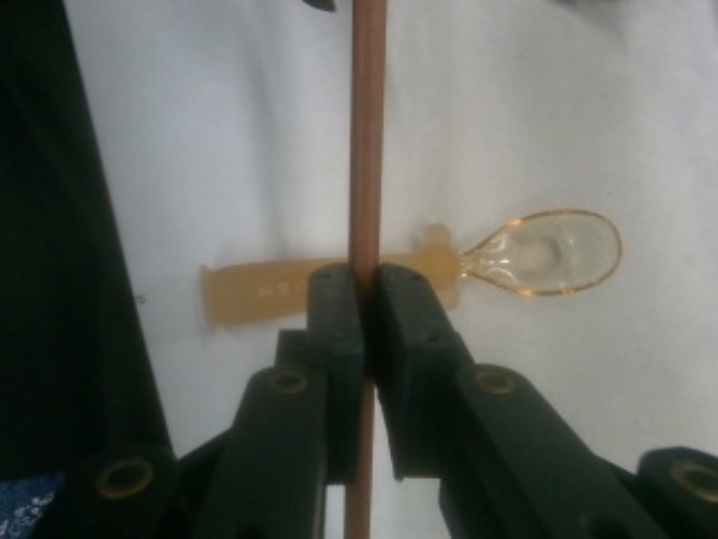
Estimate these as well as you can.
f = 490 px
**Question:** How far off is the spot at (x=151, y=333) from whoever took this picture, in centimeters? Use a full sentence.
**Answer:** The spot at (x=151, y=333) lies at roughly 15.0 cm from the camera.

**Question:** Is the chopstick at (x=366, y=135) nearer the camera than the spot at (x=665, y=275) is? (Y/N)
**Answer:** Y.

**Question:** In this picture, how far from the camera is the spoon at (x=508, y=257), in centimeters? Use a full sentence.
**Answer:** Measured from the camera, the spoon at (x=508, y=257) is 17.0 cm away.

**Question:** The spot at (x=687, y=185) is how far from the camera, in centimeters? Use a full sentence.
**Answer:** The z-distance from the camera to the spot at (x=687, y=185) is 18.0 cm.

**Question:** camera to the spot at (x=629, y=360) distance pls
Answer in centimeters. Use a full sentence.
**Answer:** In camera coordinates, the spot at (x=629, y=360) has a depth of 17.7 cm.

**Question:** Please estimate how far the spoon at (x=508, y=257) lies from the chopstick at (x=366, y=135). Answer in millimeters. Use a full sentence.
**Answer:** The vector from the spoon at (x=508, y=257) to the chopstick at (x=366, y=135) has a length of 100 mm.

